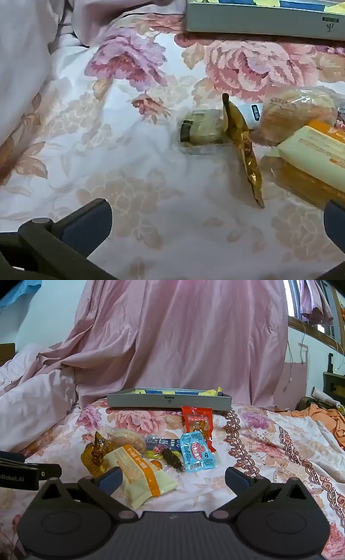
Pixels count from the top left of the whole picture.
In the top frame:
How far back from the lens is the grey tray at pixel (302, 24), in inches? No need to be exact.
14 inches
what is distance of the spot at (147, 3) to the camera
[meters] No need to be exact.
0.53 meters
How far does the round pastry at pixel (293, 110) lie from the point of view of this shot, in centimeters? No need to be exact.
27 centimeters
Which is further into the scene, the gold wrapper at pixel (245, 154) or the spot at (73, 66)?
the spot at (73, 66)
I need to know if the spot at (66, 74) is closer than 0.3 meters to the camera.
nope
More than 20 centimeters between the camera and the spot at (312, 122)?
yep
